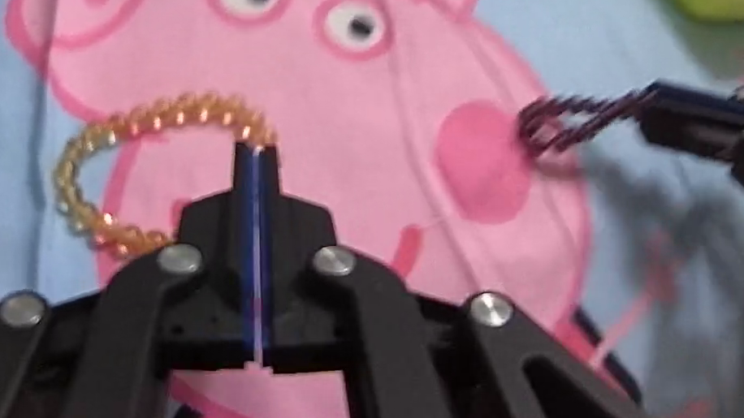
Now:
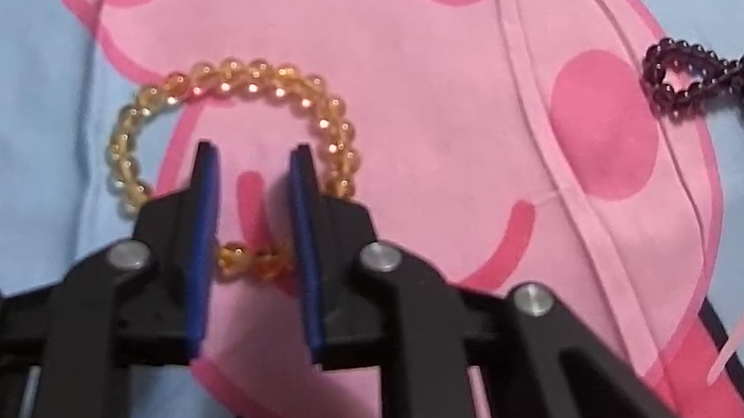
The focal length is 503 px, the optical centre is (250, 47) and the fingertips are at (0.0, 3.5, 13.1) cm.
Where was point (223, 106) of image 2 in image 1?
[158, 143]
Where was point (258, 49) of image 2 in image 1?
[188, 94]
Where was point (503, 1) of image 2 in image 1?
[399, 57]
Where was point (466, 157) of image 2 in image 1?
[363, 190]
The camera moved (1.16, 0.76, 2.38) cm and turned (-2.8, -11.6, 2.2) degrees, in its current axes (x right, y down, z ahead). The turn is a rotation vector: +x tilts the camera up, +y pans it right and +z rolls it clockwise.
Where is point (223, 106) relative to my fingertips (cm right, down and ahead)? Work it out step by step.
In image 1: (158, 143)
Lens distortion: small
With the camera's turn undone = (158, 143) rotated by (2.8, 11.6, -2.2) degrees = (264, 118)
Disparity in x = 264 - 223 = 41 px
Pixels from centre = 264 - 250 = 14 px
Depth = (focal length * move right - pixels from centre * move ahead) / disparity = (503 * 1.16 - 14 * 2.38) / 41 = (583.48 - 33.32) / 41 = 550.16 / 41 = 13.4 cm
Right of the camera = (x - centre x) * depth / focal length = (223 - 250) * 13.4 / 503 = -0.7 cm
Down from the camera = (y - centre y) * depth / focal length = (106 - 47) * 13.4 / 503 = 1.6 cm
Offset = (right, down, depth) - fingertips = (-0.7, 1.6, 13.4) - (0.0, 3.5, 13.1) = (-0.7, -1.9, 0.3) cm
Between the fingers? maybe
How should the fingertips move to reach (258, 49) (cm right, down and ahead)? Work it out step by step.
In image 1: (188, 94)
Lens distortion: small
With the camera's turn undone = (188, 94) rotated by (2.8, 11.6, -2.2) degrees = (292, 69)
Disparity in x = 292 - 258 = 34 px
Pixels from centre = 292 - 250 = 42 px
Depth = (focal length * move right - pixels from centre * move ahead) / disparity = (503 * 1.16 - 42 * 2.38) / 34 = (583.48 - 99.96) / 34 = 483.52 / 34 = 14.2 cm
Right of the camera = (x - centre x) * depth / focal length = (258 - 250) * 14.2 / 503 = 0.2 cm
Down from the camera = (y - centre y) * depth / focal length = (49 - 47) * 14.2 / 503 = 0.1 cm
Offset = (right, down, depth) - fingertips = (0.2, 0.1, 14.2) - (0.0, 3.5, 13.1) = (0.2, -3.4, 1.1) cm
Between the fingers? no
